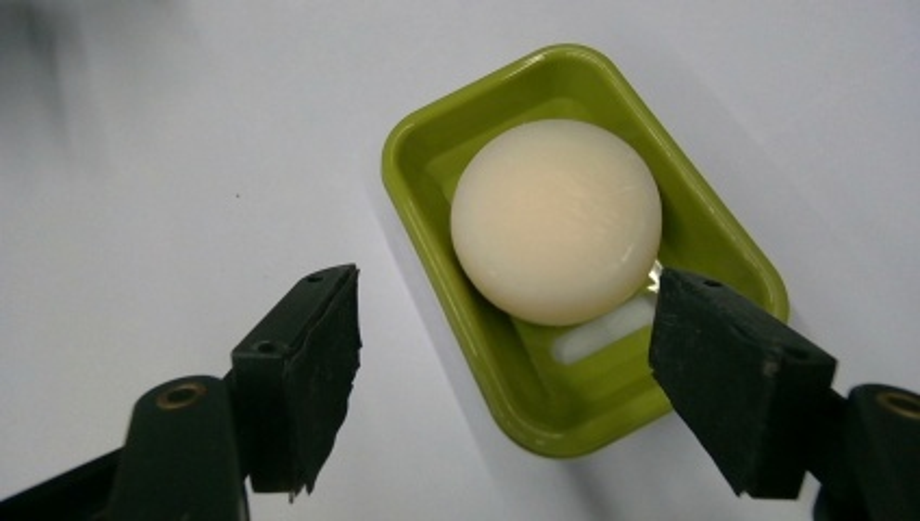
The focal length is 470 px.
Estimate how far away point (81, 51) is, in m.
0.277
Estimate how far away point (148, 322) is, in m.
0.208
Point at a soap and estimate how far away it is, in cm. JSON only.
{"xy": [556, 220], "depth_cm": 14.4}
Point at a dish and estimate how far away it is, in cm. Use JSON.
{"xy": [424, 205], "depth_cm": 17.2}
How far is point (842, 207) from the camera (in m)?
0.175
